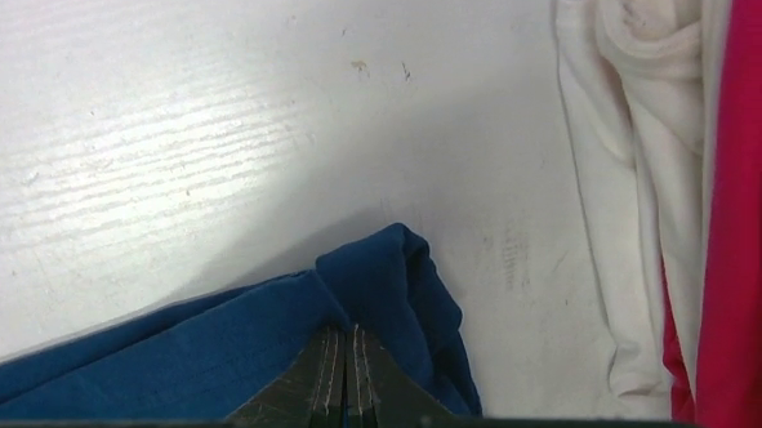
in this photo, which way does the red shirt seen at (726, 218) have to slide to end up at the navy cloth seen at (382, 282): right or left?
left
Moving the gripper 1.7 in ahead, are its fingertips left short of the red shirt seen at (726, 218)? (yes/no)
no
